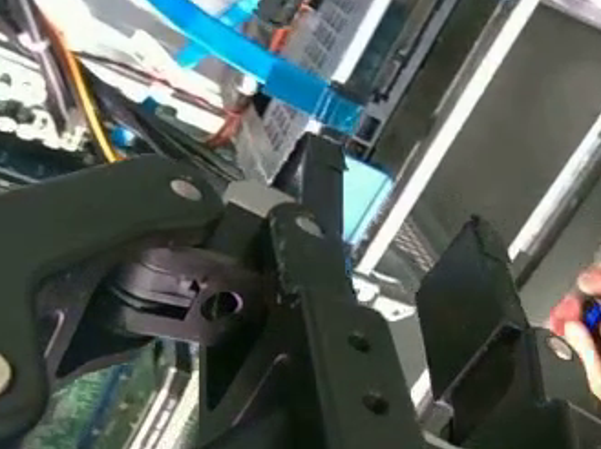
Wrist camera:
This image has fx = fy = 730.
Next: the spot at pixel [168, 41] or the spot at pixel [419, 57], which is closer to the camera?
spot at pixel [419, 57]
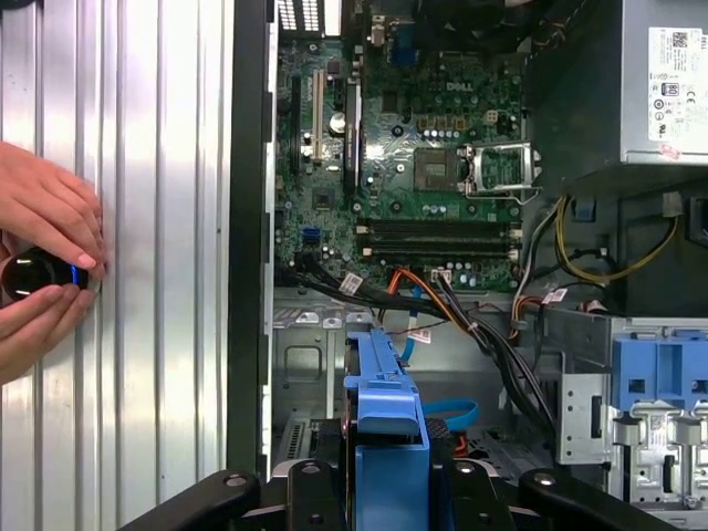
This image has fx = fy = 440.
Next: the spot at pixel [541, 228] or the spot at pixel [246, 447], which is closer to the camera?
spot at pixel [246, 447]
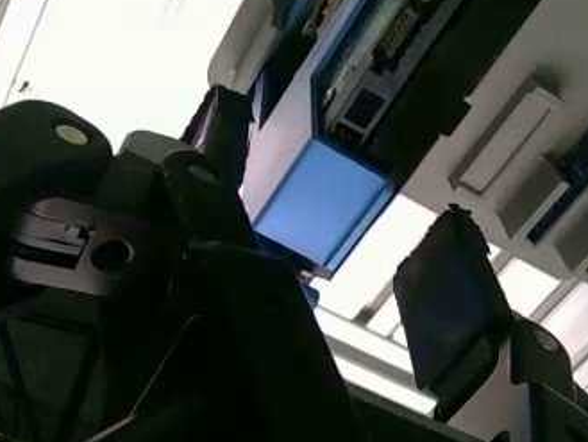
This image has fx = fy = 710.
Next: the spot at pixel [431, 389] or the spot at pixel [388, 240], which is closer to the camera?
spot at pixel [431, 389]
